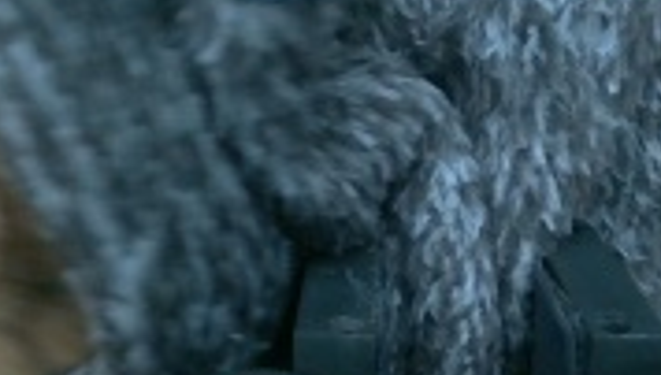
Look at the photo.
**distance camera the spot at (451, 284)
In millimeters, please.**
Approximately 89 mm.

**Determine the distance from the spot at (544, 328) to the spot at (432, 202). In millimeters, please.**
Approximately 19 mm.

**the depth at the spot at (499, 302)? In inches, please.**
Approximately 4 in.

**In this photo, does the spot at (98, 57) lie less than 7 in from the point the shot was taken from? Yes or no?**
Yes.

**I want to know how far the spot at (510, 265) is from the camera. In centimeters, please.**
Approximately 9 cm.

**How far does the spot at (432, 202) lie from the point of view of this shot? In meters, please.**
Approximately 0.09 m.

